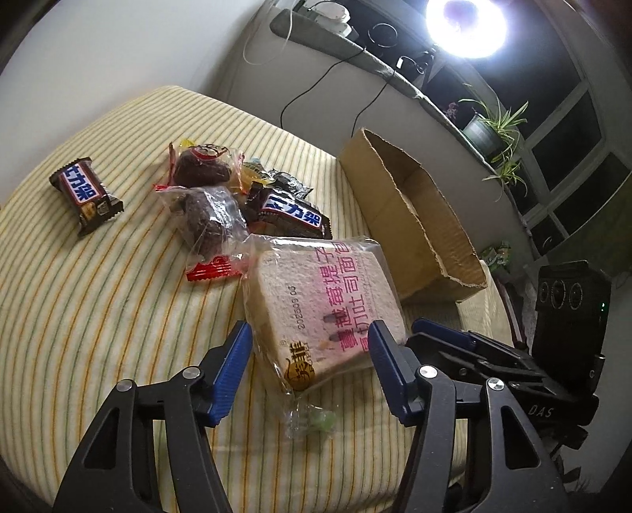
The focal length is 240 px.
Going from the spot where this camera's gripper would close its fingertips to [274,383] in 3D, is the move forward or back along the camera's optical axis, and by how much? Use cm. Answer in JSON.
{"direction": "back", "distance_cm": 1.8}

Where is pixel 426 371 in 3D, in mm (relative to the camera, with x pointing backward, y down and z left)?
(-74, 39, -42)

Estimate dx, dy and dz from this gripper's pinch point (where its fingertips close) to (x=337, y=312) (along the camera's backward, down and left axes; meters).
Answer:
(-0.005, -0.006, -0.015)

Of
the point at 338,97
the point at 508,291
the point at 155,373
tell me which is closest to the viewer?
the point at 155,373

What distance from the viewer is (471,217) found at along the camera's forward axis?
0.778 m

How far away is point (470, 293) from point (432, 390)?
25.2 centimetres

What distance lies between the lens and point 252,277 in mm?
131

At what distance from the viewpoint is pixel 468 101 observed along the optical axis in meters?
0.564

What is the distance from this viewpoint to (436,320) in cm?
26.7

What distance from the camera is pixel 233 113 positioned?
0.907 feet

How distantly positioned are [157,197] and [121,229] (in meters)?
0.041

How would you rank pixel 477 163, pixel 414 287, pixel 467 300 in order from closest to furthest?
pixel 414 287
pixel 467 300
pixel 477 163

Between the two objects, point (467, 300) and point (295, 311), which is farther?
point (467, 300)

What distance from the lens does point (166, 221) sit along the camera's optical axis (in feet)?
0.486

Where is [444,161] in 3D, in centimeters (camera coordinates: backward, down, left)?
(-62.8, -31.5, -41.6)

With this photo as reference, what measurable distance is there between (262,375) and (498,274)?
111.4cm

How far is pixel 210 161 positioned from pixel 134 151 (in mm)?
87

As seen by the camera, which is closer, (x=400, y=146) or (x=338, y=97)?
(x=338, y=97)

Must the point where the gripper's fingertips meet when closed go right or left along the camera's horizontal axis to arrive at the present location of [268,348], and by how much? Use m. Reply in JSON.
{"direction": "left", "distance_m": 0.021}

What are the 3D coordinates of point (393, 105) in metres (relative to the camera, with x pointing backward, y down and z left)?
(-0.521, -0.416, -0.218)

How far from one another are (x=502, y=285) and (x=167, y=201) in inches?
48.88

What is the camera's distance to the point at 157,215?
0.146 metres

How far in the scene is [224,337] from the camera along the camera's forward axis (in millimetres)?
132

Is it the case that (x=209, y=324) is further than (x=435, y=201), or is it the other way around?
(x=435, y=201)

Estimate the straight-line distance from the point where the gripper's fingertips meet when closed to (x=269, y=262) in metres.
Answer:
0.042

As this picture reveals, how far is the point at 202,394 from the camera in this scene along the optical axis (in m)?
0.069

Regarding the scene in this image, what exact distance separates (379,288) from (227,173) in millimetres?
145
